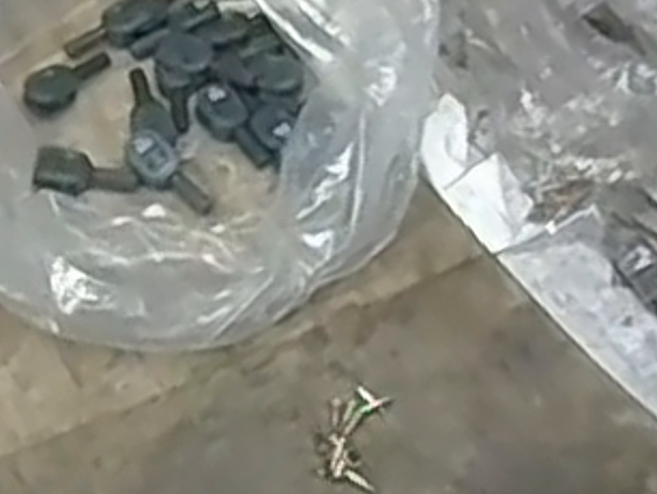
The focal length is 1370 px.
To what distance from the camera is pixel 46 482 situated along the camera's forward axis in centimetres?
38.0

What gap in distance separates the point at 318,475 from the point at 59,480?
0.074 meters

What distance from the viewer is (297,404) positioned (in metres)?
0.404

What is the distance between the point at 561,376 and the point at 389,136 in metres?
0.088

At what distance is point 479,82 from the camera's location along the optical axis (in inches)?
18.29

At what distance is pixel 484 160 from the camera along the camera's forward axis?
0.464 m

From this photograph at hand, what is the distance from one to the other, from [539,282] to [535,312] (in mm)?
14

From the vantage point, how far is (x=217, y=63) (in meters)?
0.463

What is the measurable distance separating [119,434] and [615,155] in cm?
17.9

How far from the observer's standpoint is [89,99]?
459 millimetres

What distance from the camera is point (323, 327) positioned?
420mm

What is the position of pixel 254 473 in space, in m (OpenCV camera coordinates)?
(-0.021, 0.064, 0.389)

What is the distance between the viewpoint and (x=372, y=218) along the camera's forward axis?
16.44 inches

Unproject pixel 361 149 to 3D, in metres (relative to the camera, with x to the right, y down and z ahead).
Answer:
(0.010, -0.030, 0.420)

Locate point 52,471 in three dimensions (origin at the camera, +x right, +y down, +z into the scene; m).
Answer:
(-0.078, 0.064, 0.382)

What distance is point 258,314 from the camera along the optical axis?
1.300 ft

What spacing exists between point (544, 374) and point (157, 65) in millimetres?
164

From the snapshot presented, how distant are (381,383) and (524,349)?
1.79 inches
